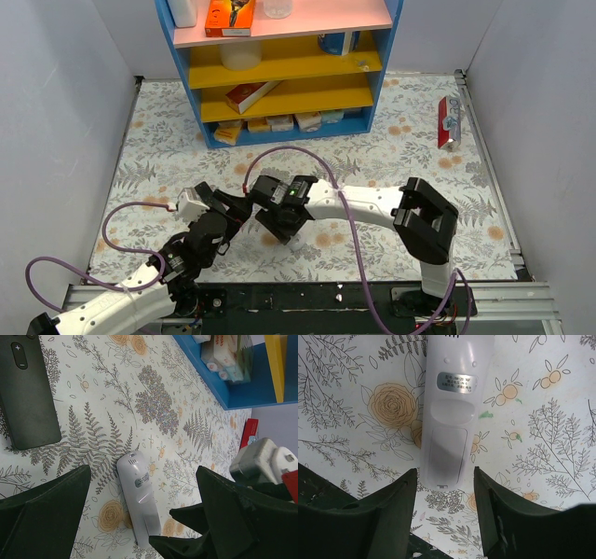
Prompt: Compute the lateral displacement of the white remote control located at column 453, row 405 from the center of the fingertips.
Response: Right 0.6 cm.

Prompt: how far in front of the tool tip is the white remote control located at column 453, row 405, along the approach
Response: 2.8 cm.

